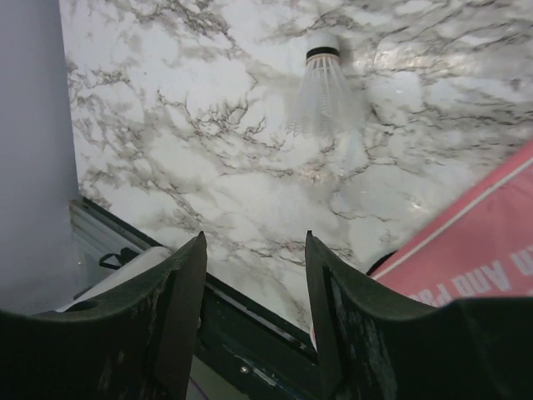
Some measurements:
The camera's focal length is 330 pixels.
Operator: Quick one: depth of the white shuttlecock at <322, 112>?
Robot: It's roughly 28.7 cm from the lens.
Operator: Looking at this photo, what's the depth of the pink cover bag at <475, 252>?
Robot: Its depth is about 21.7 cm.
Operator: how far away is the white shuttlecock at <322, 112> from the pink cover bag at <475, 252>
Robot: Just about 16.1 cm.
